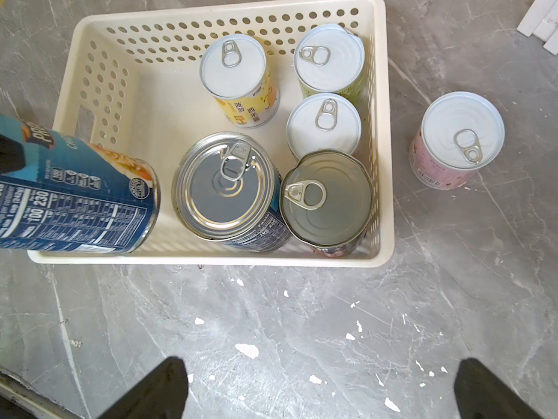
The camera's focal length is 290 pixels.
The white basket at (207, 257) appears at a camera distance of 10.2 in.
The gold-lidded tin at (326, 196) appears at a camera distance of 8.9 in.
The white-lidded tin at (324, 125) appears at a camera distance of 11.5 in.
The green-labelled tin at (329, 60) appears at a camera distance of 12.0 in.
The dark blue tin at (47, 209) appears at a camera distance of 7.2 in.
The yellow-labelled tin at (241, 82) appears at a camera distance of 12.3 in.
